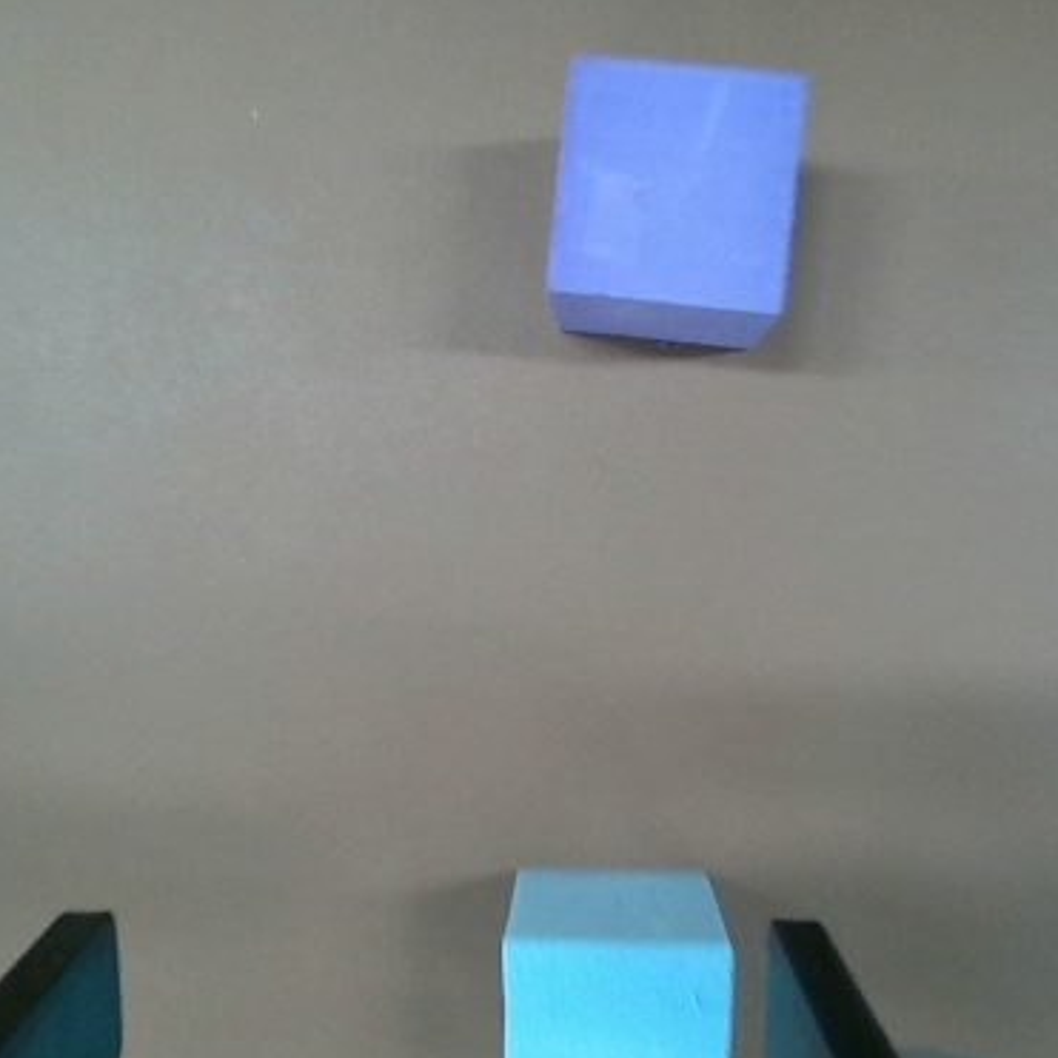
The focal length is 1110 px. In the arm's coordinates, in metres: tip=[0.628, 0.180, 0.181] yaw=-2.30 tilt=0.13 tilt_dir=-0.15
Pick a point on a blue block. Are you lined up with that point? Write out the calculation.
Blue block: pixel (614, 1019)
Going straight down, the gripper lands at: (530, 731)
Gap right in the image: about 0.025 m
Gap up in the image: about -0.064 m
Image right, in the arm's axes = (cos(yaw), sin(yaw)) = (cos(-2.30), sin(-2.30)) = (-0.666, -0.746)
Image up, in the arm's axes = (-sin(yaw), cos(yaw)) = (0.746, -0.666)
Move = gap right * image right + gap up * image up = 0.025 * (-0.666, -0.746) + (-0.064) * (0.746, -0.666) = (-0.064, 0.024) m
New position = tip + move = (0.628, 0.180) + (-0.064, 0.024) = (0.564, 0.204) m
Length of the move = sqrt((-0.064)^2 + 0.024^2) = 0.068 m
Lined up (within 0.02 m)? 0.068 >= 0.02, so no
